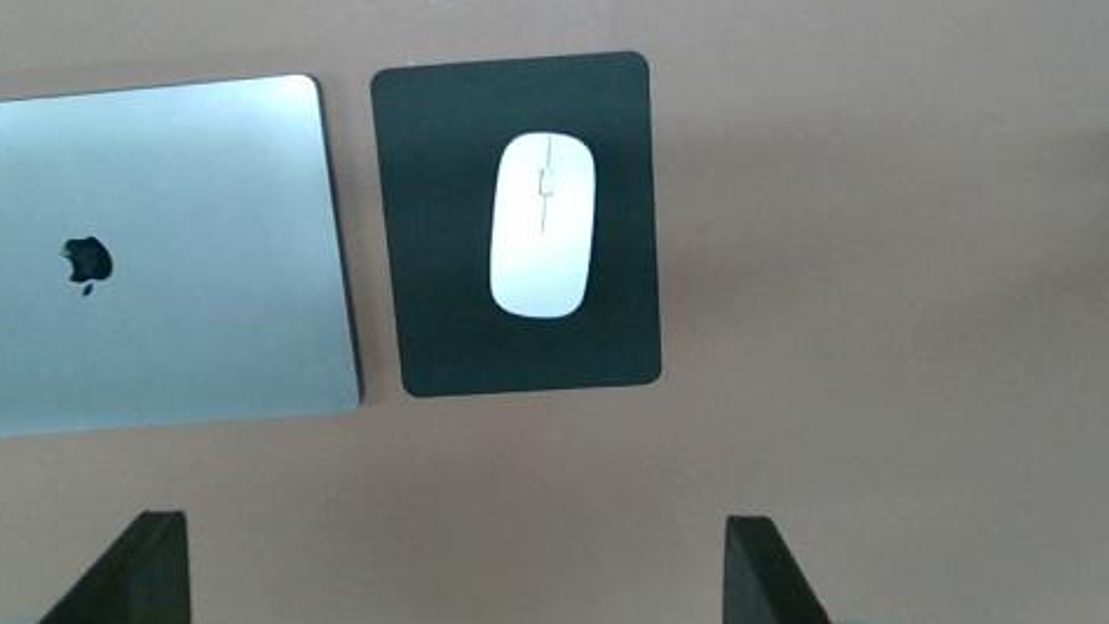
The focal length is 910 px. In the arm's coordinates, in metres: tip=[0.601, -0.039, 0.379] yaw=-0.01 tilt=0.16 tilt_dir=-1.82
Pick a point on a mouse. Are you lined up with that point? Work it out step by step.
Mouse: pixel (547, 172)
Going straight down, the gripper lands at: (521, 145)
Offset right in the picture: about 0.015 m
Offset up in the picture: about -0.016 m
Picture right, in the arm's axes = (cos(yaw), sin(yaw)) = (cos(-0.01), sin(-0.01)) = (1.000, -0.010)
Picture up, in the arm's axes = (-sin(yaw), cos(yaw)) = (0.010, 1.000)
Move = offset right * picture right + offset up * picture up = 0.015 * (1.000, -0.010) + (-0.016) * (0.010, 1.000) = (0.015, -0.016) m
Target = tip + move = (0.601, -0.039) + (0.015, -0.016) = (0.616, -0.055) m
Distance to move = sqrt(0.015^2 + (-0.016)^2) = 0.022 m
Lined up (within 0.02 m)? 0.022 >= 0.02, so no
